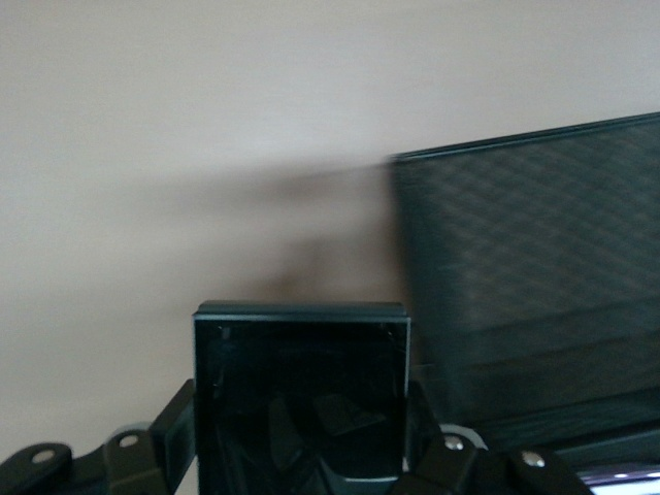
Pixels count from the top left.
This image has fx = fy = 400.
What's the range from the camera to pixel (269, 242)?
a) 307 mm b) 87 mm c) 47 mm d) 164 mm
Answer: a)
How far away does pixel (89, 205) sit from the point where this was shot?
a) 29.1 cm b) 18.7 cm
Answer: a)
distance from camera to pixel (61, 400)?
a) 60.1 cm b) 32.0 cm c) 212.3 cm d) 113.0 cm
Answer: b)
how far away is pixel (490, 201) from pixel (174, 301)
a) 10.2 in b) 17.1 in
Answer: a)
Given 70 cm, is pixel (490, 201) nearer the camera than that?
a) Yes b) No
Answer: a)
